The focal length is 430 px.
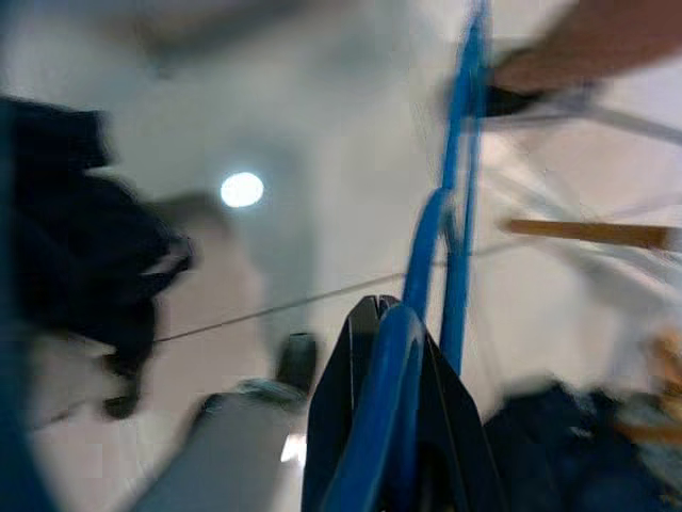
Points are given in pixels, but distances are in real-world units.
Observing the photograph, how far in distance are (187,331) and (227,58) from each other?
0.50 m

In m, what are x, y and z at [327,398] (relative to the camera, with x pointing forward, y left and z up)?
(0.076, 0.002, -0.026)

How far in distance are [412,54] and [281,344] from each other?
53.1cm

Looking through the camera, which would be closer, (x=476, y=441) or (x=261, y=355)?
(x=476, y=441)

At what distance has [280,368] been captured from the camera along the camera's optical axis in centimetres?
59.0

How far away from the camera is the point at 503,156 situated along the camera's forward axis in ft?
2.28

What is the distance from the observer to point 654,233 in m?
0.39

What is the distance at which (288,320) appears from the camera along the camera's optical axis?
26.35 inches

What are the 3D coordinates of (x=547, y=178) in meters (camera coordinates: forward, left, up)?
(0.703, -0.343, 0.116)

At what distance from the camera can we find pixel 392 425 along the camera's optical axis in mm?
65

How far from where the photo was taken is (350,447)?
0.204 ft

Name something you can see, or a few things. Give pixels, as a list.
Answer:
- blue hanger (453, 203)

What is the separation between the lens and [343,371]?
0.08 m

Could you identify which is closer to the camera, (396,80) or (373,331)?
(373,331)

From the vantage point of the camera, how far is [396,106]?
0.72 metres

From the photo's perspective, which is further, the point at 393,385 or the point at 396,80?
the point at 396,80

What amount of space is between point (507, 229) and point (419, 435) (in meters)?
0.67

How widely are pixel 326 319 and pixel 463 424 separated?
0.60 meters
